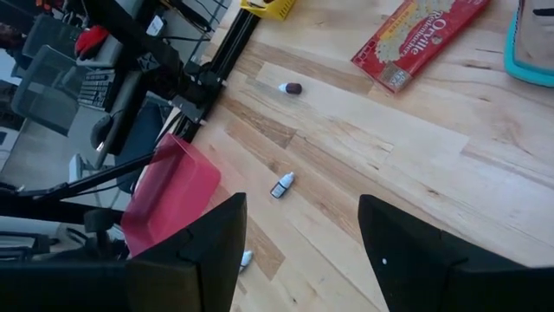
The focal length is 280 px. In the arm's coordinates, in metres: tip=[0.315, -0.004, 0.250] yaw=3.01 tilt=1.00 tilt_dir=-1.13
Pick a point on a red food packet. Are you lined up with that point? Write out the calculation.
Red food packet: pixel (418, 30)
Going straight down, the gripper lands at: (452, 255)
Gap right in the picture ≈ 0.027 m (measured parallel to the ground, though from here the point appears left of the landing spot)
Gap up in the picture ≈ 0.283 m
Picture right, in the arm's axes = (cos(yaw), sin(yaw)) = (cos(3.01), sin(3.01)) = (-0.991, 0.131)
Picture up, in the arm's axes = (-sin(yaw), cos(yaw)) = (-0.131, -0.991)
Move = gap right × picture right + gap up × picture up = 0.027 × (-0.991, 0.131) + 0.283 × (-0.131, -0.991) = (-0.064, -0.277) m
Goal = tip + move = (0.315, -0.004) + (-0.064, -0.277) = (0.251, -0.281) m
Distance to move = √((-0.064)² + (-0.277)²) = 0.284 m
Lined up (within 0.02 m)? 0.284 ≥ 0.02, so no
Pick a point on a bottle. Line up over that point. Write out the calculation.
Bottle: pixel (281, 186)
Going straight down, the gripper lands at: (452, 255)
Gap right in the picture ≈ -0.212 m
Gap up in the picture ≈ 0.114 m
Picture right, in the arm's axes = (cos(yaw), sin(yaw)) = (cos(3.01), sin(3.01)) = (-0.991, 0.131)
Picture up, in the arm's axes = (-sin(yaw), cos(yaw)) = (-0.131, -0.991)
Move = gap right × picture right + gap up × picture up = -0.212 × (-0.991, 0.131) + 0.114 × (-0.131, -0.991) = (0.195, -0.141) m
Goal = tip + move = (0.315, -0.004) + (0.195, -0.141) = (0.510, -0.145) m
Distance to move = √(0.195² + (-0.141)²) = 0.241 m
Lined up to begin with (within 0.02 m)? 0.241 ≥ 0.02, so no
